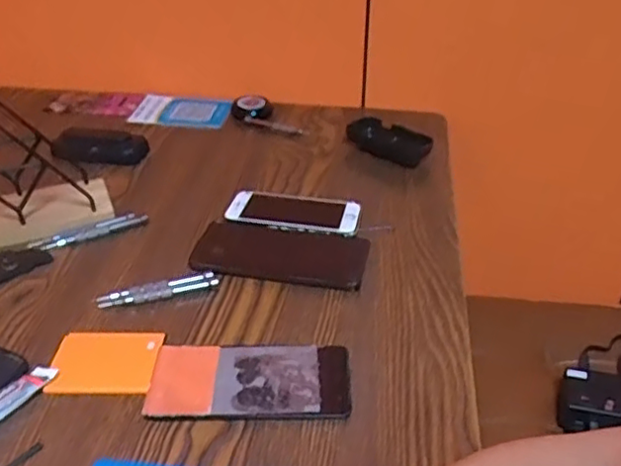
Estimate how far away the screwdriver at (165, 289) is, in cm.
57.7
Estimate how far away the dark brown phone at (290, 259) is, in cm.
63.0
